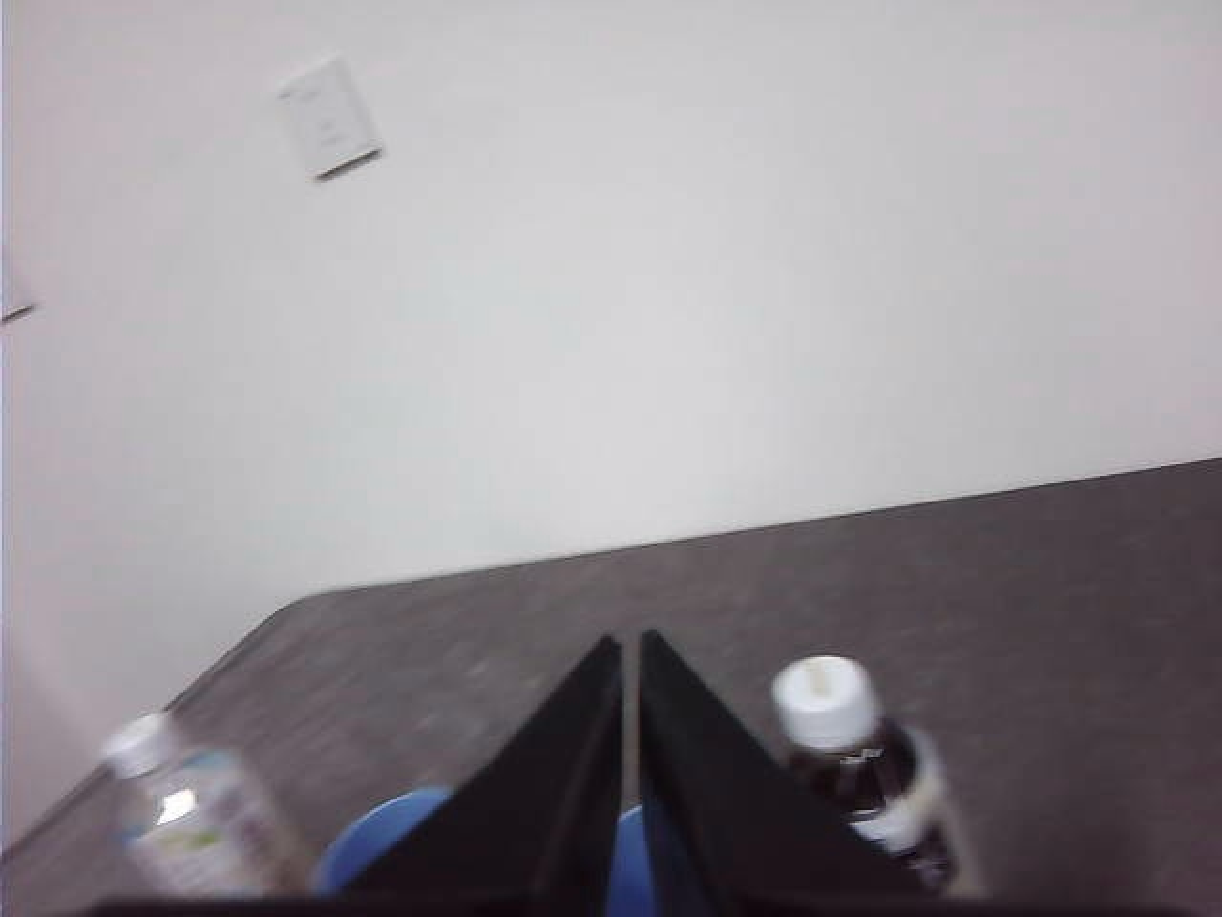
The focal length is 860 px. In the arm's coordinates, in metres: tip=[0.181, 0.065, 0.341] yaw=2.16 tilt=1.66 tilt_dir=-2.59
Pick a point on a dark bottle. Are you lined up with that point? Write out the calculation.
Dark bottle: at (854, 768)
Spot straight below the gripper: below the image
Offset right in the image ≈ 0.029 m
Offset up in the image ≈ 0.143 m
Image right, in the arm's axes = (cos(yaw), sin(yaw)) = (cos(2.16), sin(2.16)) = (-0.556, 0.831)
Image up, in the arm's axes = (-sin(yaw), cos(yaw)) = (-0.831, -0.556)
Move = offset right · image right + offset up · image up = 0.029 · (-0.556, 0.831) + 0.143 · (-0.831, -0.556) = (-0.135, -0.055) m
New position = tip + move = (0.181, 0.065) + (-0.135, -0.055) = (0.046, 0.010) m
Length of the move = √((-0.135)² + (-0.055)²) = 0.146 m
Lined up (within 0.02 m)? 0.146 ≥ 0.02, so no
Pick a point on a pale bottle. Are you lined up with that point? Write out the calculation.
Pale bottle: at (191, 822)
Spot straight below the gripper: below the image
Offset right in the image ≈ -0.290 m
Offset up in the image ≈ 0.263 m
Image right, in the arm's axes = (cos(yaw), sin(yaw)) = (cos(2.16), sin(2.16)) = (-0.556, 0.831)
Image up, in the arm's axes = (-sin(yaw), cos(yaw)) = (-0.831, -0.556)
Move = offset right · image right + offset up · image up = -0.290 · (-0.556, 0.831) + 0.263 · (-0.831, -0.556) = (-0.057, -0.387) m
New position = tip + move = (0.181, 0.065) + (-0.057, -0.387) = (0.124, -0.322) m
Length of the move = √((-0.057)² + (-0.387)²) = 0.391 m
Lined up (within 0.02 m)? 0.391 ≥ 0.02, so no
